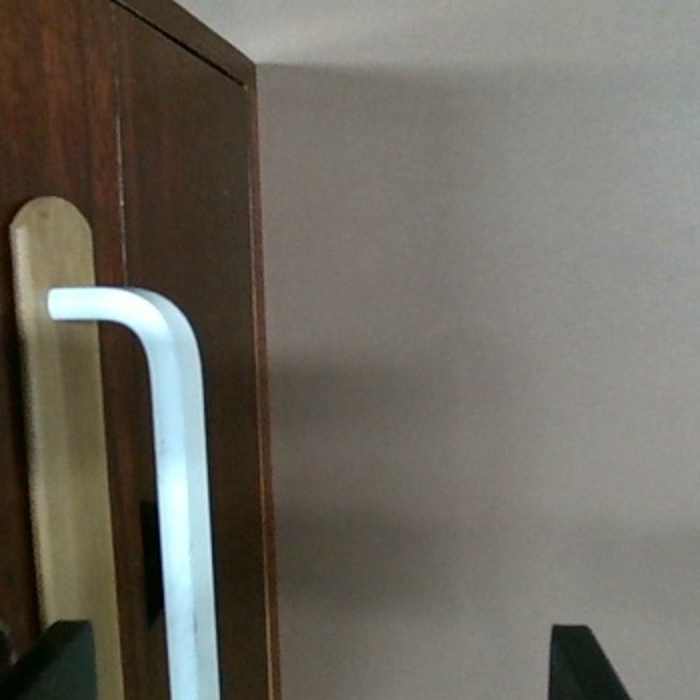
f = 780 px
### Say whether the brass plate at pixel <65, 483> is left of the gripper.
yep

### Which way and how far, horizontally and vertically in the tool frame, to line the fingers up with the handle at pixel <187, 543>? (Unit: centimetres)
left by 3.2 cm and up by 2.1 cm

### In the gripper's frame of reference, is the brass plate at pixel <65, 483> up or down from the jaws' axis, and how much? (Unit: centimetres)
up by 3.1 cm

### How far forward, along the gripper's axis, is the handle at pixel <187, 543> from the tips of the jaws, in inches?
~0.7 in

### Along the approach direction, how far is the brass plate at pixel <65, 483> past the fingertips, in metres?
~0.035 m

